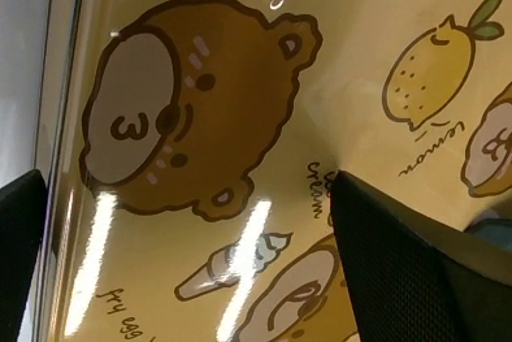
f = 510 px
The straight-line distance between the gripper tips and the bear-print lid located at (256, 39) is 2.2 in.
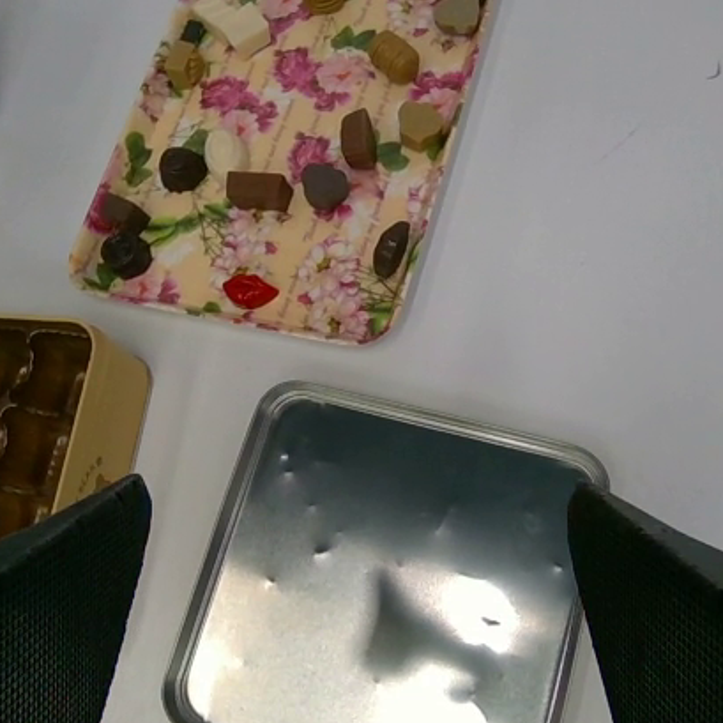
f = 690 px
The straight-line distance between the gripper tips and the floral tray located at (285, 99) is 14.3 in.
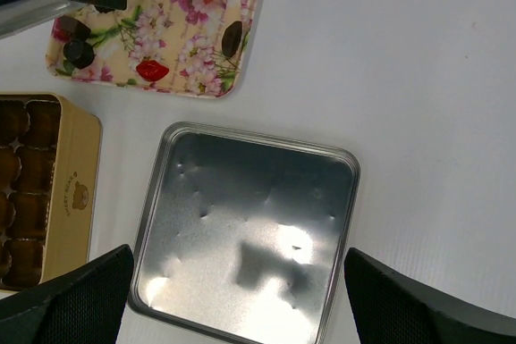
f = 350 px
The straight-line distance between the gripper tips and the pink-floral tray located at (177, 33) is 11.3 in.
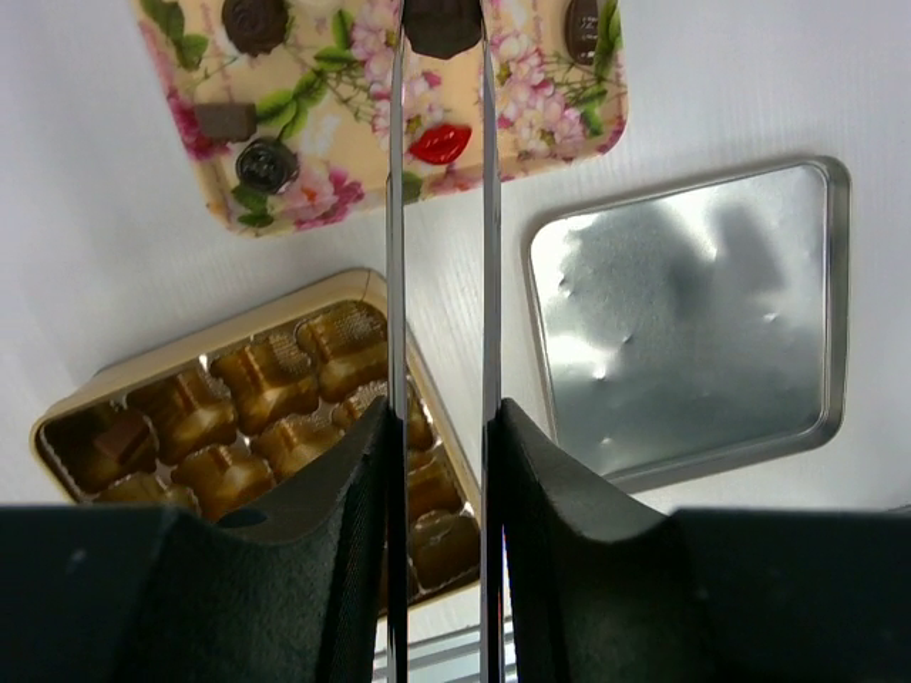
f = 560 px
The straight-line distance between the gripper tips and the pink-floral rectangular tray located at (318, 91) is 7.7 in.
